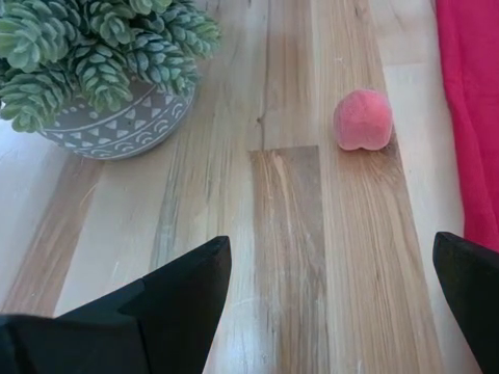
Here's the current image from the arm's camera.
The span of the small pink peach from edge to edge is 0.03 metres.
